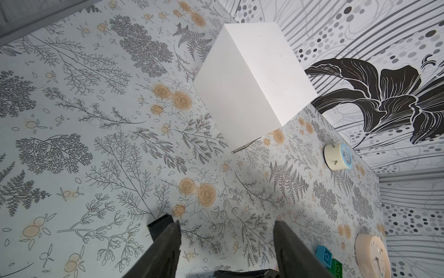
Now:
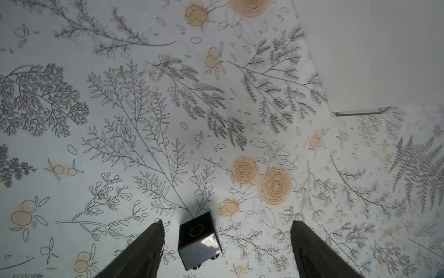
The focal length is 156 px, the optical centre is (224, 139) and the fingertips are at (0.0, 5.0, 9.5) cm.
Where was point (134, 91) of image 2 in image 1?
[121, 145]
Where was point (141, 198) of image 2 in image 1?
[121, 209]
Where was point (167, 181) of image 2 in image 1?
[139, 196]
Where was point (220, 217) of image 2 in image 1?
[173, 217]
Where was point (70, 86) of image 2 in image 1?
[83, 144]
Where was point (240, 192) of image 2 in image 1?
[185, 199]
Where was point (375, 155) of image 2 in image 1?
[259, 172]
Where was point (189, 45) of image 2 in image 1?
[153, 122]
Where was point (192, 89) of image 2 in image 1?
[154, 143]
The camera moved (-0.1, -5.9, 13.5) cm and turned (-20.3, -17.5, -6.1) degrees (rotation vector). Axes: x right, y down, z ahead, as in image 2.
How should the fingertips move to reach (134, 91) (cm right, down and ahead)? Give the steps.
In image 1: (121, 145)
Lens distortion: small
Without the rotation = (121, 145) rotated by (20.3, 17.5, 6.1) degrees = (179, 83)
Shift in x = 179 − 134 = 45 px
Pixels from centre = 179 − 224 = -45 px
Depth = (focal length × move right − pixels from centre × move ahead) ÷ shift = (156 × (-0.1) − (-45) × 13.5) ÷ 45 = (-15.6 − (-607.5)) ÷ 45 = 591.9 ÷ 45 = 13.2 cm
Right of the camera ≈ -7.6 cm
Down from the camera ≈ -3.9 cm
From the fingertips = (right, down, depth) − fingertips = (-7.6, -3.9, 13.2) − (0.0, 5.0, 9.5) = (-7.6, -8.9, 3.7) cm
Is that point where the fingertips would close? no
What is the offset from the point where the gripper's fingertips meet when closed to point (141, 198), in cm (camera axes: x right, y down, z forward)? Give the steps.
In image 1: (121, 209)
Lens distortion: small
Without the rotation = (121, 209) rotated by (20.3, 17.5, 6.1) degrees = (182, 138)
Shift in y = 138 − 198 = -60 px
Pixels from centre = 138 − 139 = -1 px
Depth = (focal length × move down − pixels from centre × move ahead) ÷ shift = (156 × (-5.9) − (-1) × 13.5) ÷ (-60) = (-920.4 − (-13.5)) ÷ (-60) = -906.9 ÷ (-60) = 15.1 cm
Right of the camera ≈ -8.0 cm
Down from the camera ≈ 5.3 cm
From the fingertips = (right, down, depth) − fingertips = (-8.0, 5.3, 15.1) − (0.0, 5.0, 9.5) = (-8.0, 0.3, 5.6) cm
Is that point where the fingertips would close? no
